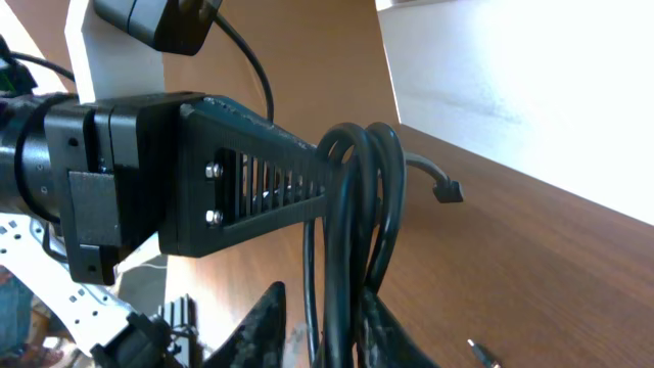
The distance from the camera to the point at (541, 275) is 50.3 cm.
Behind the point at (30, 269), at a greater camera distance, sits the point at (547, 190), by 29.0 cm.
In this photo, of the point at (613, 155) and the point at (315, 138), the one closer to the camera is the point at (613, 155).
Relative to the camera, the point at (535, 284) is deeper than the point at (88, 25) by 37.3 cm.
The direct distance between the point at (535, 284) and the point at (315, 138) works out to 70.8 cm.
